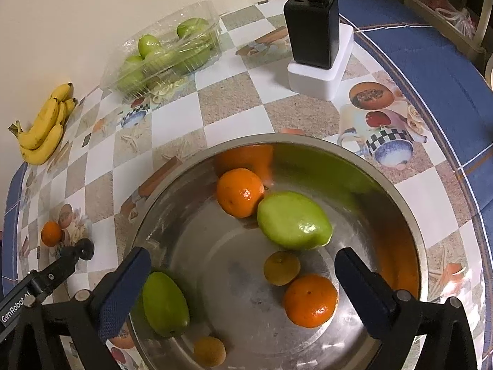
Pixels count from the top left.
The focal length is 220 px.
**Looking through the camera, how would the black charger at (312, 12) have to move, left/right, up/down and forward/back, to end up at the metal bowl at (213, 254)? Roughly is fine.**
Left by 77 mm, down by 188 mm, forward by 57 mm

**Could you check if the green fruit at (290, 218) is to the left or right of the metal bowl at (213, 254) in this image?**
Right

**Is the gripper opening of 70 mm too narrow to fit around the green fruit at (290, 218)?**
Nope

**With respect to the image's vertical axis, is the black charger displaced down or up from the green fruit at (290, 218)?**
Up

